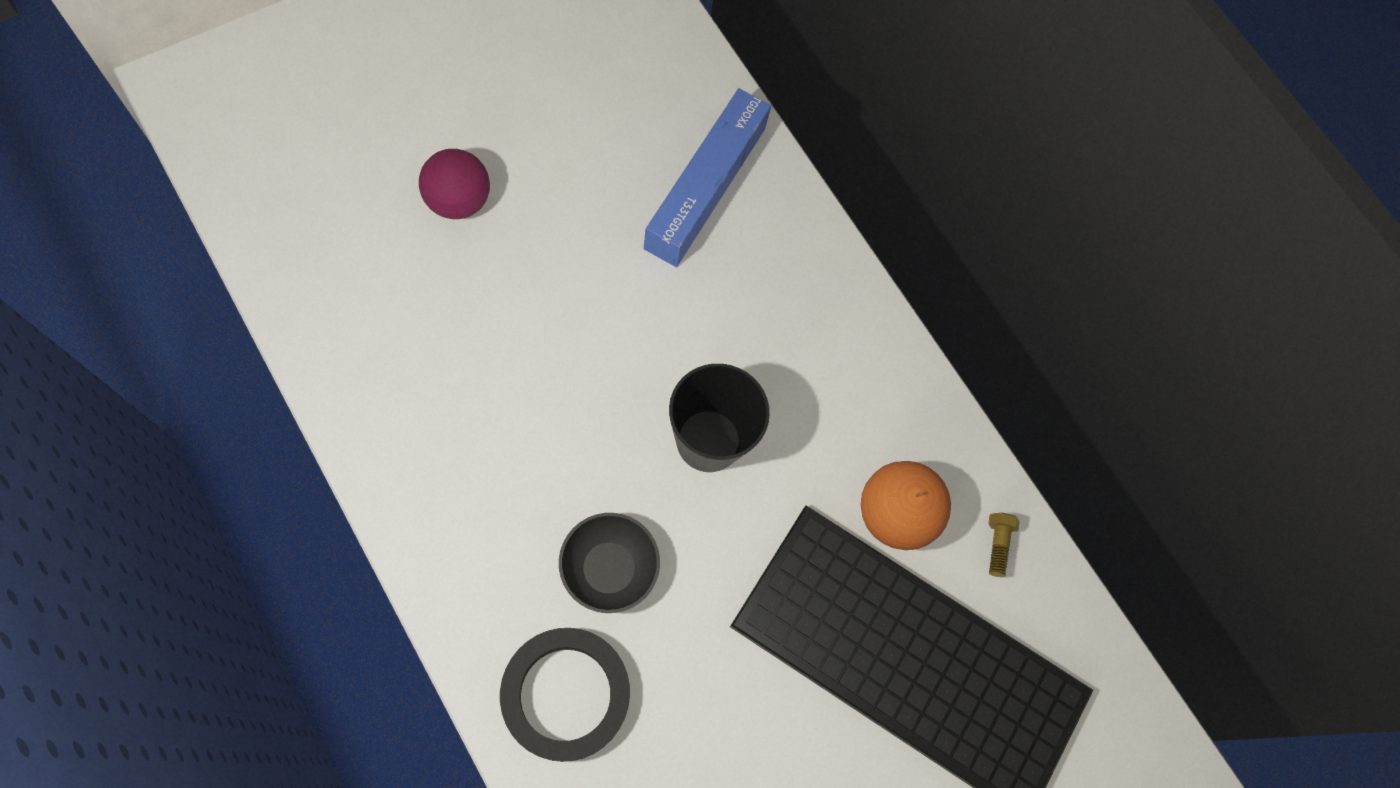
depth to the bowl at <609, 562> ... 99.7 centimeters
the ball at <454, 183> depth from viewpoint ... 103.7 centimeters
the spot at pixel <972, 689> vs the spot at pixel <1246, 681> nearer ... the spot at pixel <972, 689>
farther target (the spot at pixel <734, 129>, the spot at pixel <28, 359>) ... the spot at pixel <28, 359>
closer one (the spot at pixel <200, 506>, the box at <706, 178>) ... the box at <706, 178>
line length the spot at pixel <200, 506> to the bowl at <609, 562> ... 112.0 centimeters
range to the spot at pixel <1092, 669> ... 101.1 centimeters
